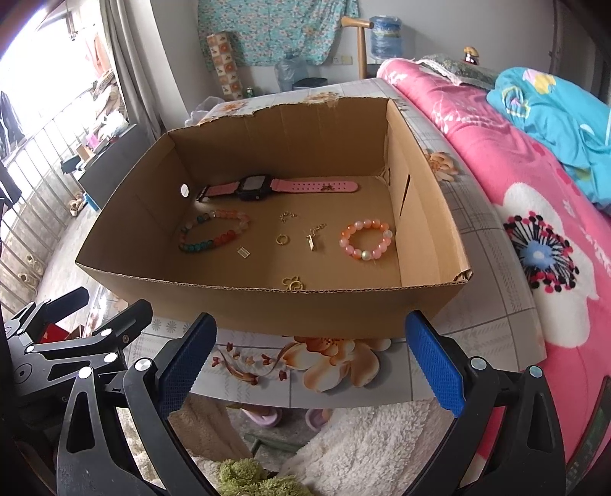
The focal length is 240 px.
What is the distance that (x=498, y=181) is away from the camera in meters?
0.225

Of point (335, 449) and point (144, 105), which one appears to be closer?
point (335, 449)

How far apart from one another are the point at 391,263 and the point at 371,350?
0.272 feet

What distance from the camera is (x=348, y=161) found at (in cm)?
27.4

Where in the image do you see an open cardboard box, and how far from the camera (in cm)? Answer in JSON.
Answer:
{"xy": [290, 308], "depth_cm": 11.0}

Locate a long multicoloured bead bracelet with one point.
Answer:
(212, 242)

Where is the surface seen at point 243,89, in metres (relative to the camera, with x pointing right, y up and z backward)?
(-0.612, 1.438, -1.655)

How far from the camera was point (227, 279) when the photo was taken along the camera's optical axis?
0.736 ft

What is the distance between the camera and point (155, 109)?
1281 millimetres

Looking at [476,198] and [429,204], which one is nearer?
[429,204]

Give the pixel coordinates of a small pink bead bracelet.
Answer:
(366, 239)

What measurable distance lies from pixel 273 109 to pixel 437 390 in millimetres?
284

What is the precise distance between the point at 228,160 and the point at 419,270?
0.264 meters

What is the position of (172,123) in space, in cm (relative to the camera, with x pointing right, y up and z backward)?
(-113.2, 103.2, -144.1)

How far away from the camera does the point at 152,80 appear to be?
108.7 cm

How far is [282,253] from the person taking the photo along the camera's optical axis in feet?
0.771

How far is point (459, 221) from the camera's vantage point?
20.8 centimetres

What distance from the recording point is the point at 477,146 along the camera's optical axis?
0.267 metres

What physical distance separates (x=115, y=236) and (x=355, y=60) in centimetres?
203.2

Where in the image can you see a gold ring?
(282, 239)

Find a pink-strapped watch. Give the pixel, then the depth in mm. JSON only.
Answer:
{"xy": [260, 188], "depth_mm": 277}

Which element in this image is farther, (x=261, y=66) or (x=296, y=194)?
(x=261, y=66)
